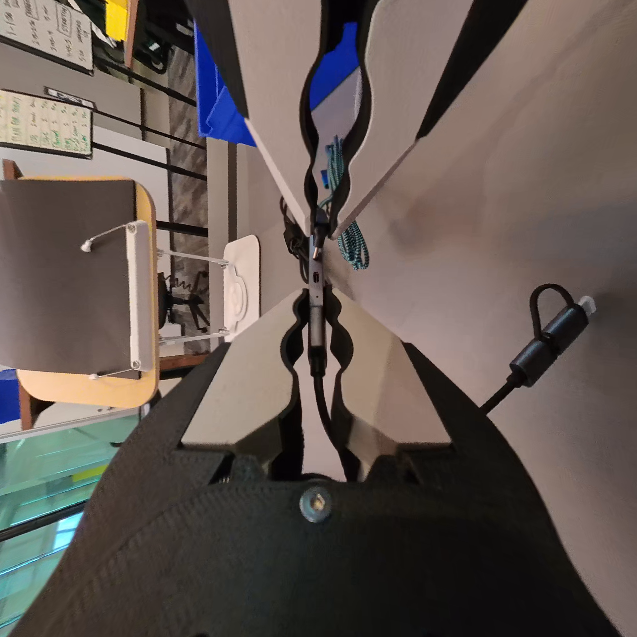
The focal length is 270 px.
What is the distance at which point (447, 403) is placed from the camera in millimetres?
73

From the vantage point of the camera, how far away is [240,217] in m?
0.511

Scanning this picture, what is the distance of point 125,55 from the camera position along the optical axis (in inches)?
73.70

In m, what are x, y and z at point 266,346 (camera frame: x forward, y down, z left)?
(0.093, 0.010, 0.018)

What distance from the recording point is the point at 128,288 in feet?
1.262

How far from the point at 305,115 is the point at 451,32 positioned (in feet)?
0.151

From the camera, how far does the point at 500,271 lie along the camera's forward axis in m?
0.180

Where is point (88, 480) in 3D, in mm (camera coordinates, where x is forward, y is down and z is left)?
(4158, 2527, 3585)

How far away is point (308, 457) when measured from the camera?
367 millimetres

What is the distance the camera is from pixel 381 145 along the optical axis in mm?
98

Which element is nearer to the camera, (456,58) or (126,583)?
(126,583)

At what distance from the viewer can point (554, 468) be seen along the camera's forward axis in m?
0.162

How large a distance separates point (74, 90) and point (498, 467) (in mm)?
6639

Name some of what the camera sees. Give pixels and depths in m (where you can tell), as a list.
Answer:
- grey table [482,206]: 0.187 m
- dark adapter plug [548,339]: 0.132 m
- slim grey hub [315,275]: 0.134 m
- blue bin [221,103]: 0.299 m
- teal braided cable [352,248]
- dark panel [69,275]: 0.397 m

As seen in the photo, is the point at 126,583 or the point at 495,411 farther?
the point at 495,411

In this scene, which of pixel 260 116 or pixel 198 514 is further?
pixel 260 116

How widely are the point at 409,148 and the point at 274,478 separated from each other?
36.3cm

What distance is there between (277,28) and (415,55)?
3.9 cm
